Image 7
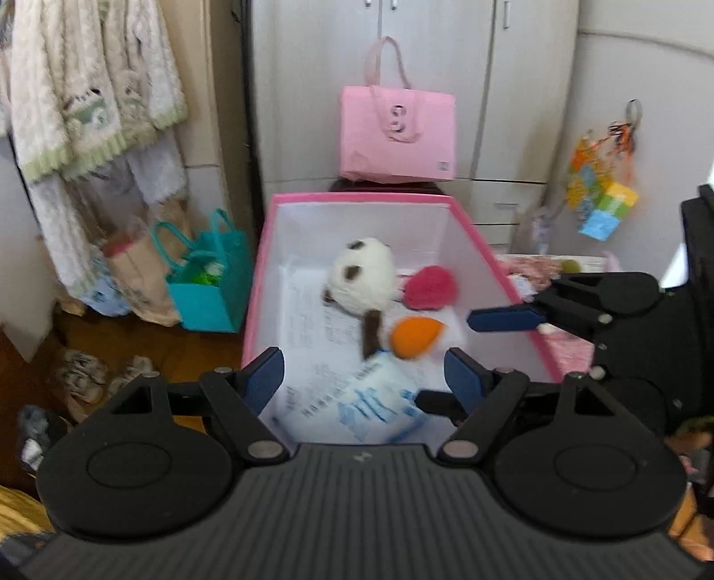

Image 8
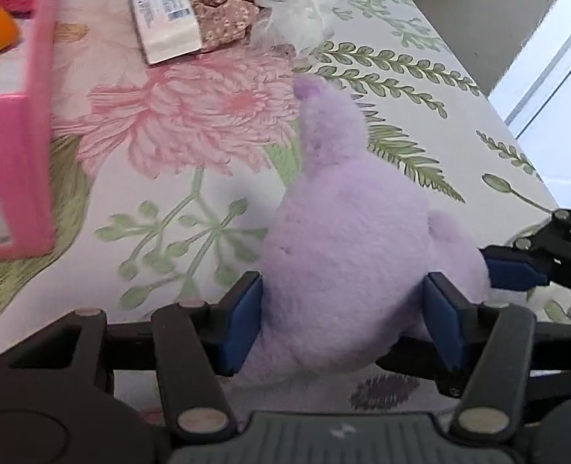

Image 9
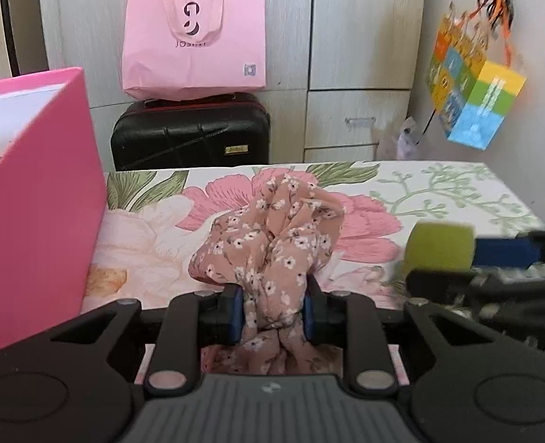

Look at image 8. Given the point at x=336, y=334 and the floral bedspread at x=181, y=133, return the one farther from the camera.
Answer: The floral bedspread at x=181, y=133.
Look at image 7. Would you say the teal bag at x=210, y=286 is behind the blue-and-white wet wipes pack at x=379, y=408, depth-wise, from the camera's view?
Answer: Yes.
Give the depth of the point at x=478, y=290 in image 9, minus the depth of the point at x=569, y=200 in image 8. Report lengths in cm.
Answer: -108.3 cm.
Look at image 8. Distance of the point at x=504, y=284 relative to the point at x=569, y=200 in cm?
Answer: 124.7 cm.
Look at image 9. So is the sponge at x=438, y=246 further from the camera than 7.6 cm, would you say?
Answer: Yes.
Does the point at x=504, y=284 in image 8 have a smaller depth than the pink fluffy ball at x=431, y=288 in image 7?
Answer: Yes.
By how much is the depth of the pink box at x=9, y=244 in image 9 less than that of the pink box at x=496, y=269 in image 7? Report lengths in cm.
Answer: 16.8 cm.
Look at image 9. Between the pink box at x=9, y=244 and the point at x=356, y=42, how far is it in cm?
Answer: 96.9 cm.
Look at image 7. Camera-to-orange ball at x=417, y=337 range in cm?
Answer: 30.4 cm.
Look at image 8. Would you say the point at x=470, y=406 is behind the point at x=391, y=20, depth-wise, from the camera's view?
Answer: No.
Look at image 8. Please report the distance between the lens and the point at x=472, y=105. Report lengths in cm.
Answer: 41.6 cm.
